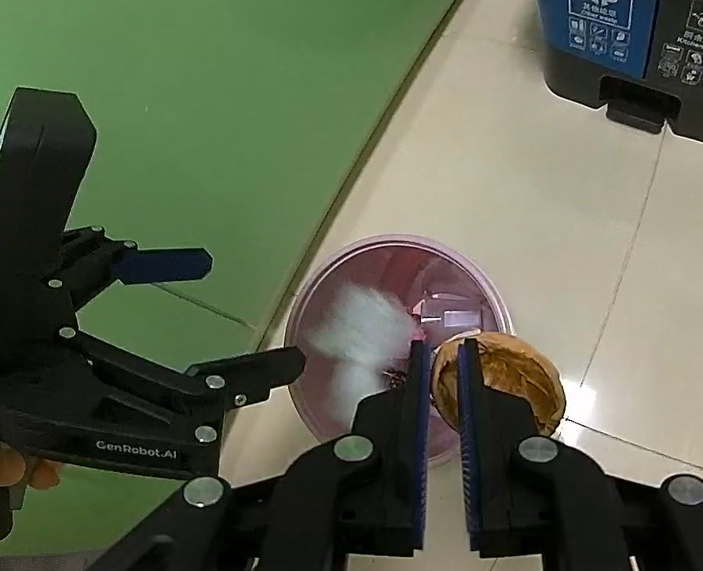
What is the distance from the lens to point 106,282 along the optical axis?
223 mm

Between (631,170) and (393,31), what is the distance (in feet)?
1.482

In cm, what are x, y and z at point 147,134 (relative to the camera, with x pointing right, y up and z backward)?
(-21.0, 14.3, -43.9)

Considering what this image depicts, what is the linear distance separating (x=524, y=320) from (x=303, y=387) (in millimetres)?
360

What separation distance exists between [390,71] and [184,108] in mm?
427

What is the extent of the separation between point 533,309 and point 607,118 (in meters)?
0.357

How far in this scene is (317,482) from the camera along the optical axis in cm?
7.5

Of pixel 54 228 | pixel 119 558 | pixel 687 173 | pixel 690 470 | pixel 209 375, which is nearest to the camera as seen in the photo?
pixel 119 558

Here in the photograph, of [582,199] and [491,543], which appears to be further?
[582,199]

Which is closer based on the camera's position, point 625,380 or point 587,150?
point 625,380

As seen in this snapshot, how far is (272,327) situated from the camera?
0.806 metres

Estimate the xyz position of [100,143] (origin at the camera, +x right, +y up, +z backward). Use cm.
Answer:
(-24.1, 12.4, -39.8)

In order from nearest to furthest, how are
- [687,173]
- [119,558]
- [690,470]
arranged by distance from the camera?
[119,558]
[690,470]
[687,173]

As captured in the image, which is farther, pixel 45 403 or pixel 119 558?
pixel 45 403

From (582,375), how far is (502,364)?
565 millimetres

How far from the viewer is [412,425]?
0.091 m

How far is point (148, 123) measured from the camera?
1.421 ft

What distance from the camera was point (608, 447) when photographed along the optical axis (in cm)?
56.5

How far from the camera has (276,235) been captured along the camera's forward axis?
0.690 m

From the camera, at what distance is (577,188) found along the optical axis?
681mm

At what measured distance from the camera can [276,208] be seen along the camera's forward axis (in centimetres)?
66.7

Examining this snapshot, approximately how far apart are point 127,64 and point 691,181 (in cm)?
78.0

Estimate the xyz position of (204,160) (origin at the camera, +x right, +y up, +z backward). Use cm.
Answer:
(-17.0, 13.6, -51.9)
